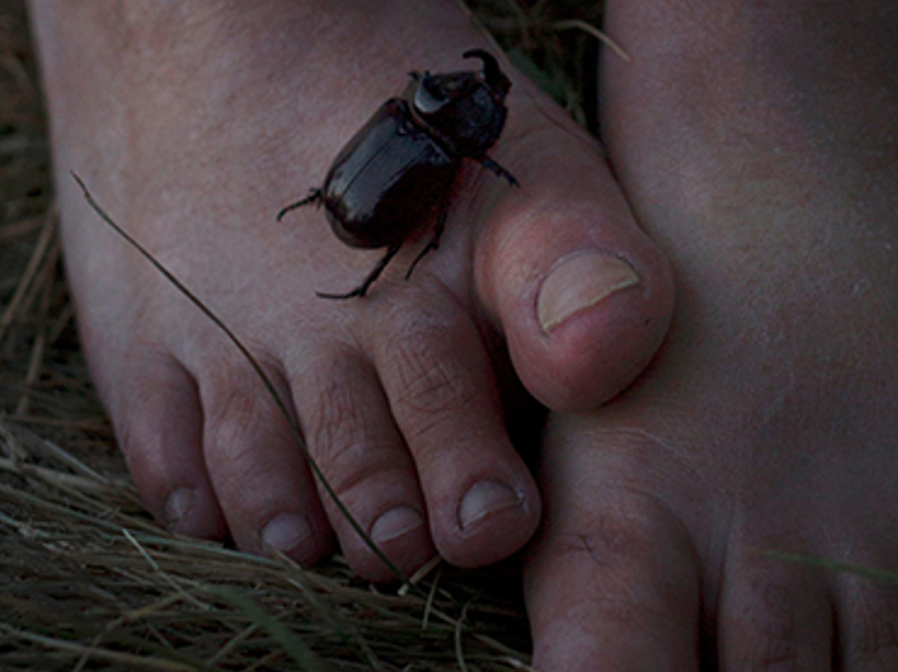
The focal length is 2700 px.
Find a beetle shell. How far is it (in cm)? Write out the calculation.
Location: (387, 178)
Opposite edges: (338, 236), (474, 81)
Size in the image = √((474 - 338)² + (236 - 81)²) = 206 px
True size ≈ 3.6 cm
Distance from the camera = focal length × true size / size in the image = 2700 × 3.6 / 206 = 47.2 cm
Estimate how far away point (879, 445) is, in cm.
46.1
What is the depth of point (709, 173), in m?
0.481
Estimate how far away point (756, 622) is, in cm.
44.4
